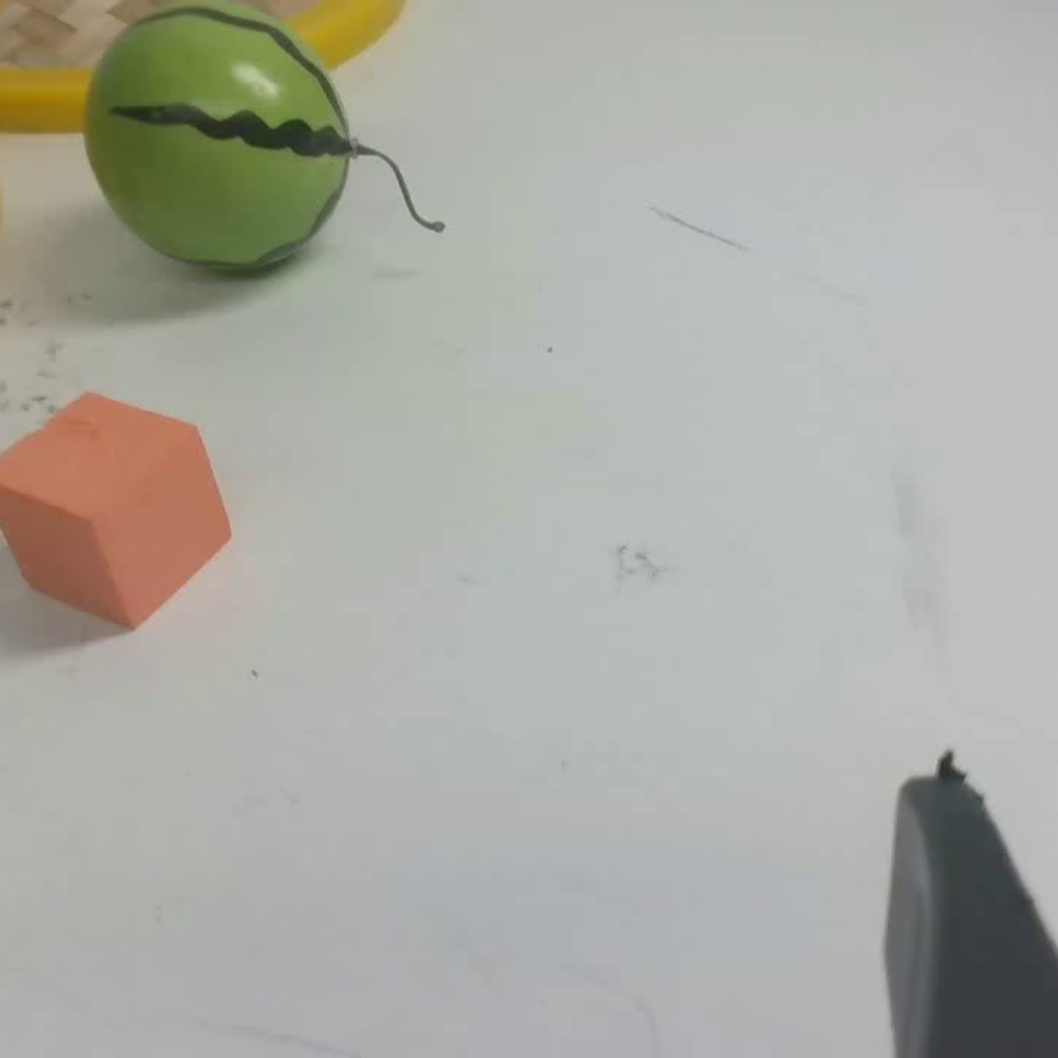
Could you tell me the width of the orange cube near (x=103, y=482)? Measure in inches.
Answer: around 2.1in
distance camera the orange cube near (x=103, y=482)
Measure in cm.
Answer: around 29.6cm
